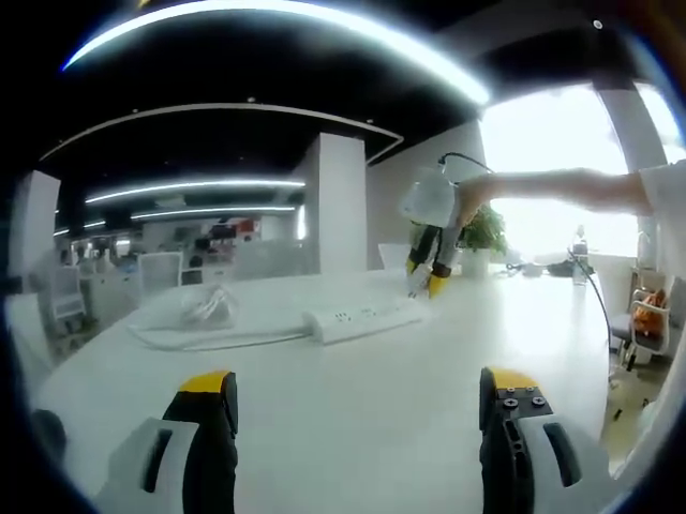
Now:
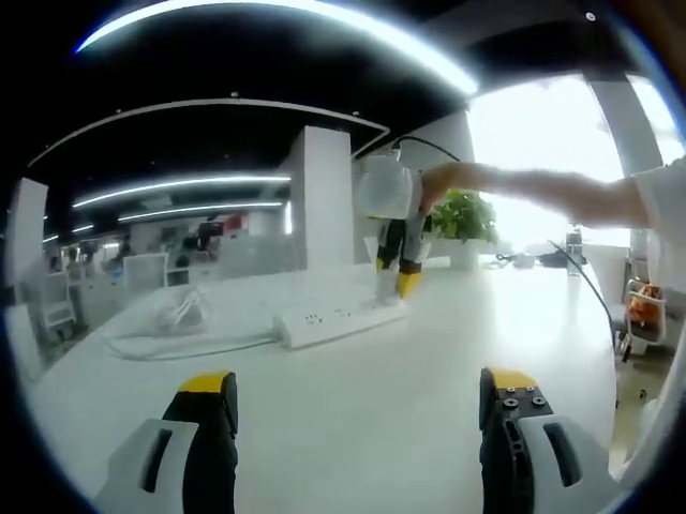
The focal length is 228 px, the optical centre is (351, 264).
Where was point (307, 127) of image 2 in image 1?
[322, 134]
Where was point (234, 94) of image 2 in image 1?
[251, 100]
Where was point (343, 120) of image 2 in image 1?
[358, 128]
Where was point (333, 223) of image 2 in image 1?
[346, 229]
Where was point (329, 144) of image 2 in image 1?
[344, 151]
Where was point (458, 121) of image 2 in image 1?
[470, 131]
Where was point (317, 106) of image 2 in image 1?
[332, 113]
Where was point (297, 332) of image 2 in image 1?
[328, 328]
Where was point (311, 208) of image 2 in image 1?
[325, 213]
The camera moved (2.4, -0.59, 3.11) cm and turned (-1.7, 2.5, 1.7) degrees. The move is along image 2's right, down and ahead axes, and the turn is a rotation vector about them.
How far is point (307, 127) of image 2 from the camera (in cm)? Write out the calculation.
Match in image 1: (322, 134)
Lens distortion: too large to triangulate
Depth ≈ 258.4 cm
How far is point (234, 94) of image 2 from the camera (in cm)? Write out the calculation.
Match in image 1: (251, 100)
Lens distortion: too large to triangulate
Depth ≈ 172.2 cm
